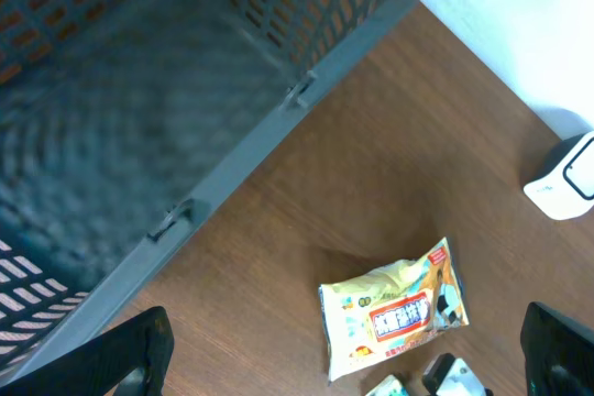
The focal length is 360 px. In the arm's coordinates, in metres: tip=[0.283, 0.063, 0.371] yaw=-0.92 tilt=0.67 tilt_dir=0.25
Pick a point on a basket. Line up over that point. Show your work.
Basket: at (156, 89)
Spot straight below the gripper: (259, 269)
Offset right in the picture ~ -0.132 m
Offset up in the picture ~ 0.214 m
Picture right, in the arm's axes = (cos(yaw), sin(yaw)) = (cos(-0.92), sin(-0.92)) = (0.606, -0.796)
Picture up, in the arm's axes = (-sin(yaw), cos(yaw)) = (0.796, 0.606)
Move = offset right * picture right + offset up * picture up = -0.132 * (0.606, -0.796) + 0.214 * (0.796, 0.606) = (0.090, 0.235) m
Target = tip + move = (0.283, 0.063) + (0.090, 0.235) = (0.373, 0.298) m
Length of the move = sqrt(0.090**2 + 0.235**2) = 0.252 m
Lined up before moving (within 0.02 m)? 0.252 >= 0.02, so no
